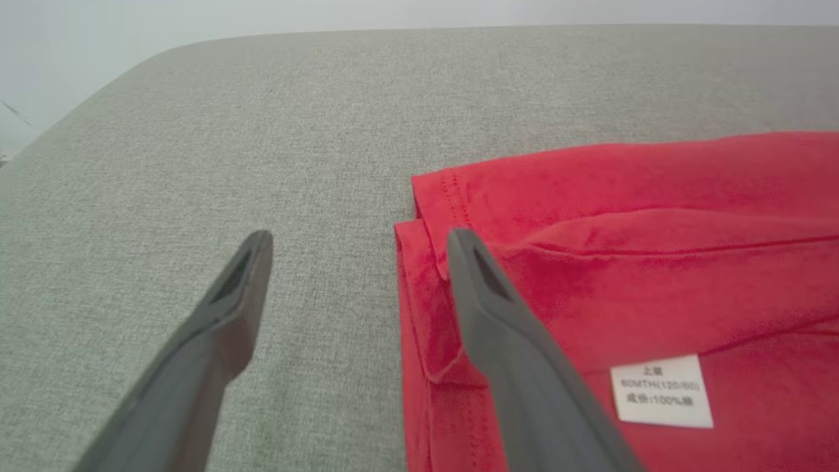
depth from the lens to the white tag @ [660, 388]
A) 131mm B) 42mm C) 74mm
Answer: A
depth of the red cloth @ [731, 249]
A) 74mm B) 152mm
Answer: B
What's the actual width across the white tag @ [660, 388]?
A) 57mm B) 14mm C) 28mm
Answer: C
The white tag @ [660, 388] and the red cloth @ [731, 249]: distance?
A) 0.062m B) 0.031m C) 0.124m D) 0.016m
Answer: A
